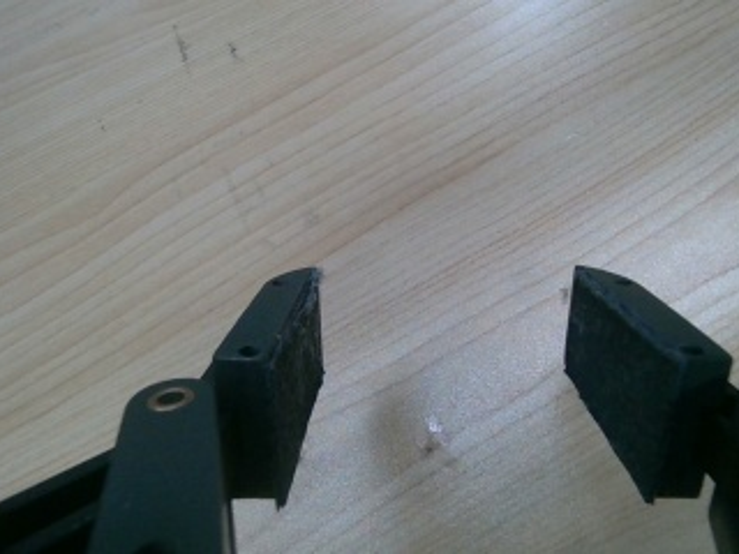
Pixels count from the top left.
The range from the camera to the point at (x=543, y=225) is 14.5 centimeters.
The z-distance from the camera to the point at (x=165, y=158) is 19.8 centimeters.
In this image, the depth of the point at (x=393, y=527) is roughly 12.1 centimeters.
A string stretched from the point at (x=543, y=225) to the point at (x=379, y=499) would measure 8.8 centimeters.
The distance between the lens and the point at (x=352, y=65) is 19.5 centimeters.
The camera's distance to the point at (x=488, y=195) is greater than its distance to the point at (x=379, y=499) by 3.0 centimeters.
